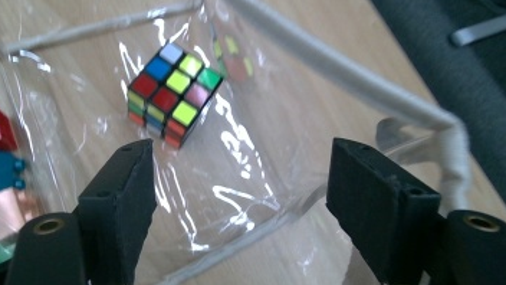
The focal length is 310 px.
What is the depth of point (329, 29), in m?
0.371
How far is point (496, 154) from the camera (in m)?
1.239
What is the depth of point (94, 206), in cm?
6.8
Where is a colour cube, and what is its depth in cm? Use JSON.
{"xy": [174, 87], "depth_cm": 24.0}
